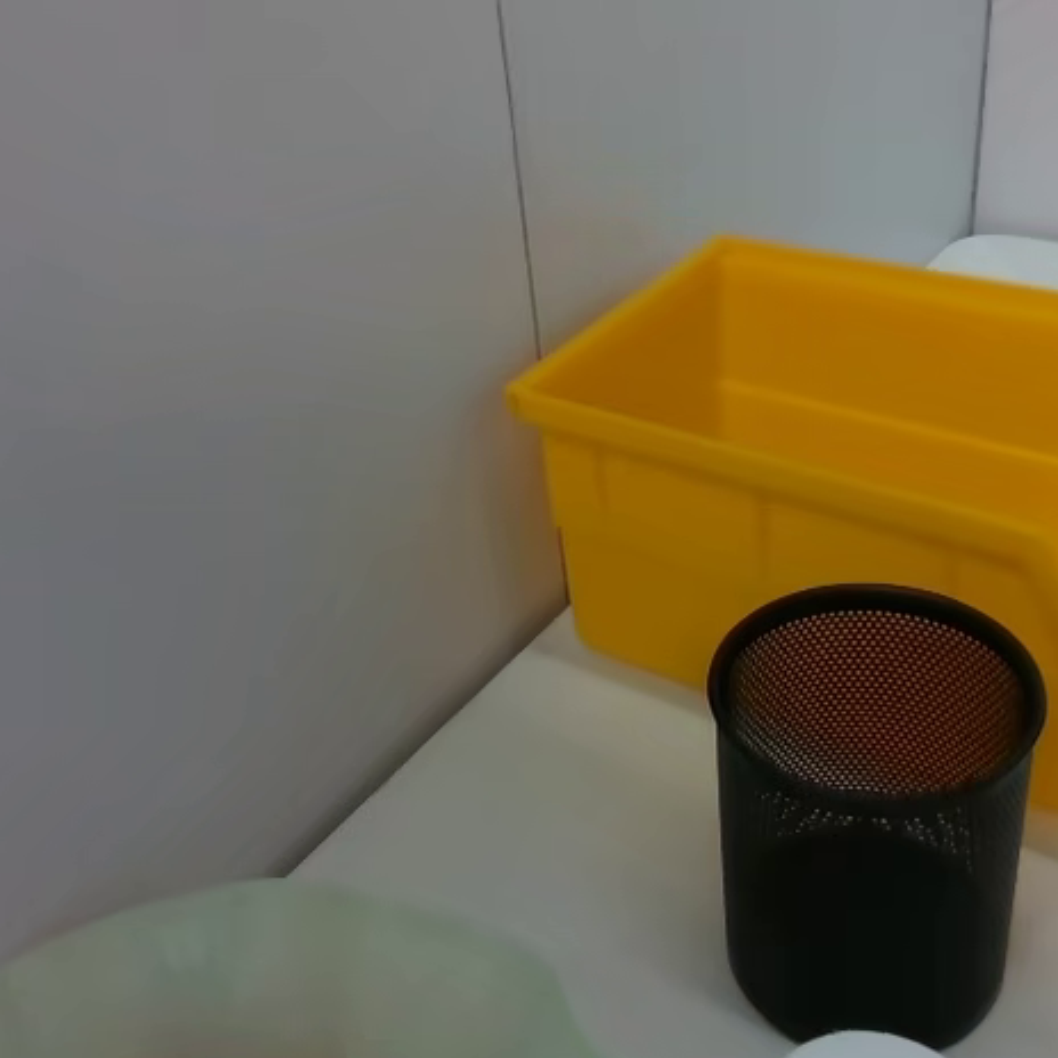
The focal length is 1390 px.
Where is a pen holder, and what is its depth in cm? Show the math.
Position in the image: (876, 808)
Opposite edges: (720, 805), (1023, 824)
Apparent size = sqrt((1023 - 720)^2 + (824 - 805)^2) = 304 px
Real size ≈ 7.4 cm
Depth = focal length * real size / apparent size = 1390 * 7.4 / 304 = 33.8 cm
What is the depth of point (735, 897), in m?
0.378
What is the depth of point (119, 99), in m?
0.333
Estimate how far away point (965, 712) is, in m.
0.381
